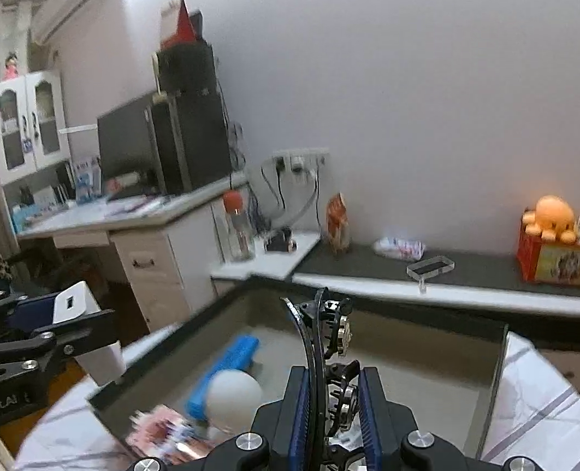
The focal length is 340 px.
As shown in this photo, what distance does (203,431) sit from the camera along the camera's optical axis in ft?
0.783

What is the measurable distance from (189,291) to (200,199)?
0.322 m

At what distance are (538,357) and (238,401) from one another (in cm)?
28.3

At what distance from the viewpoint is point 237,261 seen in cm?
128.0

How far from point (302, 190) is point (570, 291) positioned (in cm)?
107.8

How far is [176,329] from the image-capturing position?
0.304 m

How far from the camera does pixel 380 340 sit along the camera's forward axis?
29.9cm

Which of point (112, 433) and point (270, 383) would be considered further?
point (270, 383)

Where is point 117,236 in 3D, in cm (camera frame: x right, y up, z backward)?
(-63.5, 1.9, -112.5)

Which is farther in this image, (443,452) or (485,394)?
(485,394)

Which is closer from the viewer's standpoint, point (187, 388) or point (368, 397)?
point (368, 397)

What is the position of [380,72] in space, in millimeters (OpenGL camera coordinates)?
(304, 602, -1090)

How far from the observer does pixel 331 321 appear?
126 millimetres

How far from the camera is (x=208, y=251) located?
122.2 cm

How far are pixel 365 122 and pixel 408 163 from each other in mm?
219

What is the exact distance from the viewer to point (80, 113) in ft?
5.958

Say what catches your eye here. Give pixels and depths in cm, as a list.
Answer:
- tray [497,389]: 18.1 cm
- black curved hair clip [319,334]: 11.9 cm
- white striped cloth [557,422]: 17.4 cm

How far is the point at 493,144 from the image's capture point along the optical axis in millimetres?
1006
